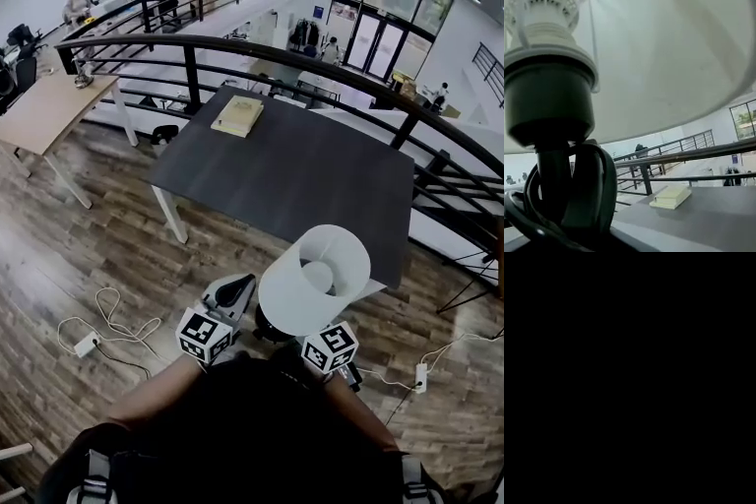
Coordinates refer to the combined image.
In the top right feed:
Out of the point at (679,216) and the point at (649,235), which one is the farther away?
The point at (679,216)
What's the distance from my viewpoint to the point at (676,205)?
0.844 m
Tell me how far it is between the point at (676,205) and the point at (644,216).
0.210 m
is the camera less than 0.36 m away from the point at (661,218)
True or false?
False
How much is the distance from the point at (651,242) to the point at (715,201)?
0.515 m
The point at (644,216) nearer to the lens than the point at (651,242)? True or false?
False
